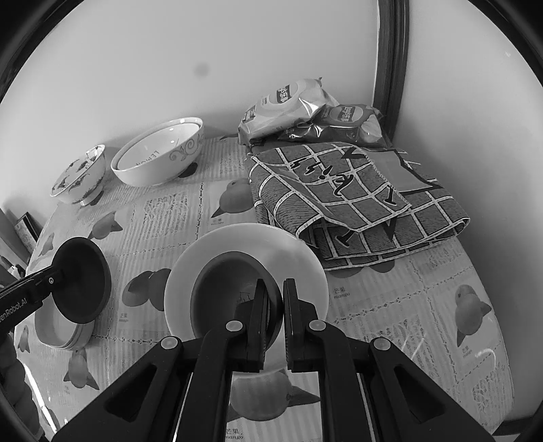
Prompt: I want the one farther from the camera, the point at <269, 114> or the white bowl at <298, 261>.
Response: point at <269, 114>

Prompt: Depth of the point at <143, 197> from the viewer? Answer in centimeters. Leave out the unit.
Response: 30.6

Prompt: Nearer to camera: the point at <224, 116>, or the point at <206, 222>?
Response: point at <206, 222>

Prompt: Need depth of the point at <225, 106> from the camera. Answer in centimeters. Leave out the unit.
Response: 40.7

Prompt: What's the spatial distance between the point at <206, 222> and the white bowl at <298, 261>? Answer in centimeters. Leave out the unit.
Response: 15.4

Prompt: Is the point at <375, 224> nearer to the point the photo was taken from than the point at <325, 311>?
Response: no

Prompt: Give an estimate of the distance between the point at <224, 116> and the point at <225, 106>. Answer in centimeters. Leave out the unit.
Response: 2.5

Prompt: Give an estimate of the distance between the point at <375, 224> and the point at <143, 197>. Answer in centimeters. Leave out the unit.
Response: 35.4

